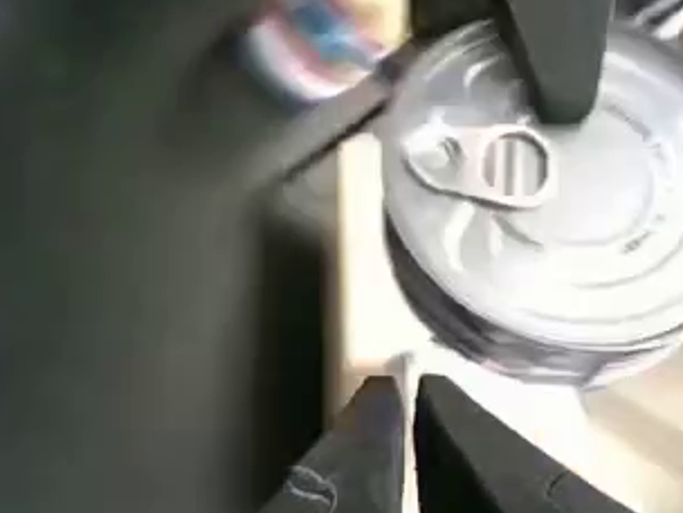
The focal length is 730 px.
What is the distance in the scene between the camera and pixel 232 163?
433 mm

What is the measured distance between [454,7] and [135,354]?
19.9 cm

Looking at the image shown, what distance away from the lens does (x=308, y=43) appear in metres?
0.463

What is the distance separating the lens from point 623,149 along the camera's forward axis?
0.173m

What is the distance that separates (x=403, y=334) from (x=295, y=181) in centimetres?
12.9

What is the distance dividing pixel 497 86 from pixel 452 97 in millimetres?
12

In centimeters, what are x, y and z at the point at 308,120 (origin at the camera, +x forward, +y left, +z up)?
(51.7, 2.3, 9.5)

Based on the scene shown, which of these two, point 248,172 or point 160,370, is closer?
point 160,370

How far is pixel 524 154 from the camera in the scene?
171 mm

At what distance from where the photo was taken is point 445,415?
8.9 cm

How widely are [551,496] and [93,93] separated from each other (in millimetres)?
355

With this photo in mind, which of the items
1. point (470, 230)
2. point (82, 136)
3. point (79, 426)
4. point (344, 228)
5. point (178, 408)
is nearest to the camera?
point (470, 230)

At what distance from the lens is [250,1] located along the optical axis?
0.531m

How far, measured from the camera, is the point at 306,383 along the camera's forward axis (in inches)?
15.61

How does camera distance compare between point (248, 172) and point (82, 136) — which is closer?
point (82, 136)

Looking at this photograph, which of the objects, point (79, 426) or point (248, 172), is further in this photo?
point (248, 172)

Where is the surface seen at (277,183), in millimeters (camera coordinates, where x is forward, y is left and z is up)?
(457, 39, 45)

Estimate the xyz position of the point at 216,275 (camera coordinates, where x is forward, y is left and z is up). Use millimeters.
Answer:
(382, 65, -10)

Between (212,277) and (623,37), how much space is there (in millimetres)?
245

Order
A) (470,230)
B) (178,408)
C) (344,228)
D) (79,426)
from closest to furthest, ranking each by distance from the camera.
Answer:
(470,230) < (79,426) < (178,408) < (344,228)

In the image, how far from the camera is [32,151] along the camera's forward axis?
0.331 meters

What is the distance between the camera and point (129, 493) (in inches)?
11.40
